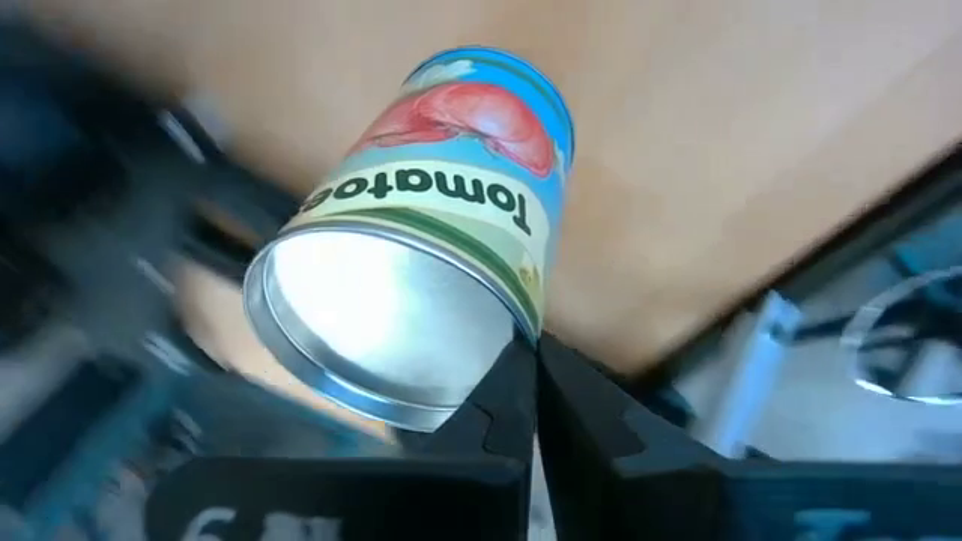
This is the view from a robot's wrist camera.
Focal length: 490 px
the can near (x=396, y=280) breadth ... 6 centimetres
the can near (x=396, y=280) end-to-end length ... 11 centimetres
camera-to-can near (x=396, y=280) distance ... 12 centimetres
